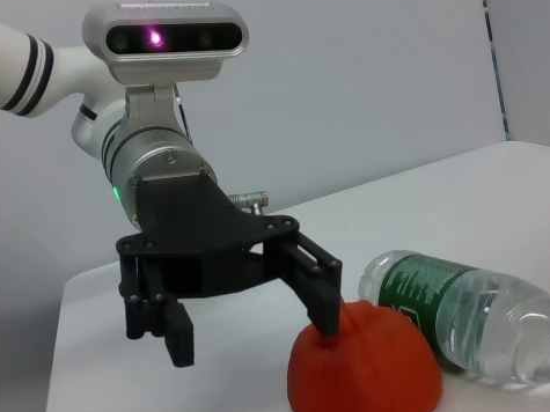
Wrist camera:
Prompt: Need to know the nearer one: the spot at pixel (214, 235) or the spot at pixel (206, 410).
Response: The spot at pixel (214, 235).

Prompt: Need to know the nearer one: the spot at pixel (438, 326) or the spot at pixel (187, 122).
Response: The spot at pixel (438, 326).

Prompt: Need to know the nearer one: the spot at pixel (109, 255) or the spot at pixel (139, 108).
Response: The spot at pixel (139, 108).

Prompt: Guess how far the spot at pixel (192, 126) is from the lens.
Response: 85.1 centimeters.

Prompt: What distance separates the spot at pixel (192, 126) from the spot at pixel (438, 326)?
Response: 51.5 centimeters.

